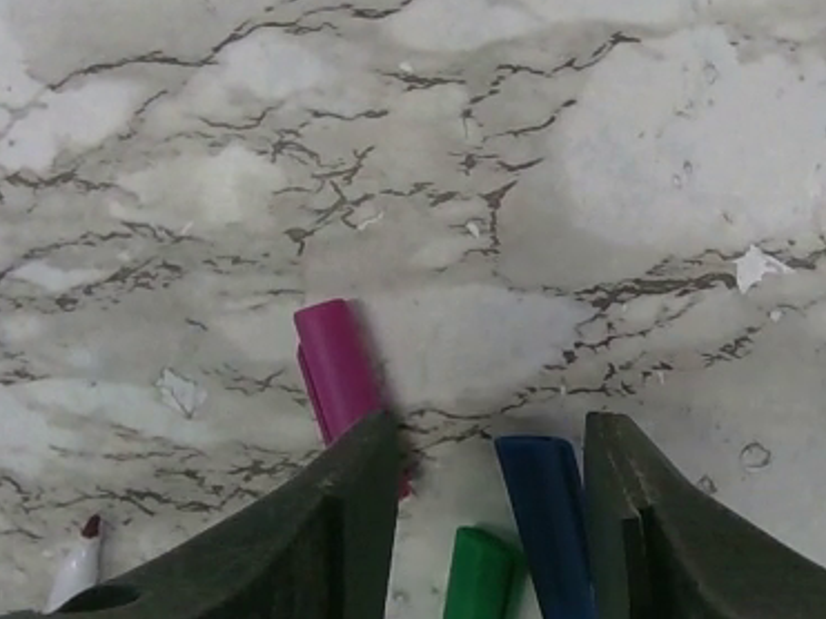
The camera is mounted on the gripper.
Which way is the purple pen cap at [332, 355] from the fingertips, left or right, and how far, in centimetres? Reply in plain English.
With respect to the gripper tips, the lateral displacement of the purple pen cap at [332, 355] is 3.2 centimetres to the left.
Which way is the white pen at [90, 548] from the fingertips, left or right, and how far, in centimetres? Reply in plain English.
With respect to the gripper tips, the lateral displacement of the white pen at [90, 548] is 9.0 centimetres to the left.
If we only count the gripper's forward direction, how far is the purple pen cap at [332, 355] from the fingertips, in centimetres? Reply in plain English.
The gripper's remaining advance to be level with the purple pen cap at [332, 355] is 2.4 centimetres.
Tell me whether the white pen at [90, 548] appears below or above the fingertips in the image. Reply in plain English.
In the image, the white pen at [90, 548] is below the fingertips.
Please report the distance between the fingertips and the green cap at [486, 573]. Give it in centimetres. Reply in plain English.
Right now, the green cap at [486, 573] is 4.0 centimetres from the gripper tips.
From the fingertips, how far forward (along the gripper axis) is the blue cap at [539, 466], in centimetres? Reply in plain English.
The forward offset of the blue cap at [539, 466] from the gripper's fingertips along the gripper's pointing direction is 0.5 centimetres.
